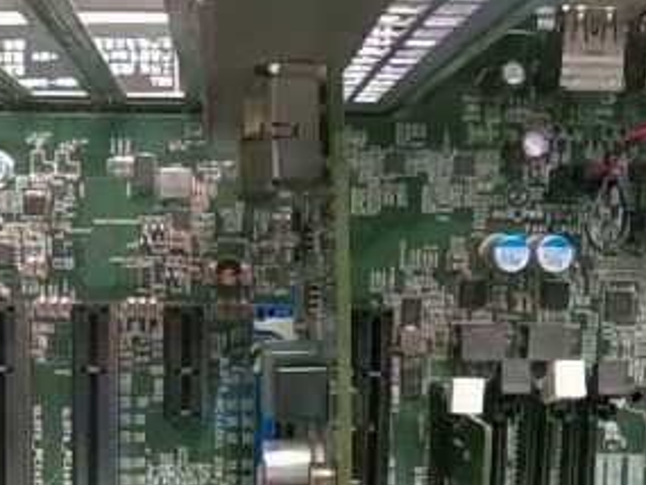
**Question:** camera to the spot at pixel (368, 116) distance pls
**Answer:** 205 millimeters.

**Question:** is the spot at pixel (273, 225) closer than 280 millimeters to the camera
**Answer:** Yep.

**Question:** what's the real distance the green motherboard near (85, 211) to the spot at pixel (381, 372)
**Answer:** 75 millimeters.

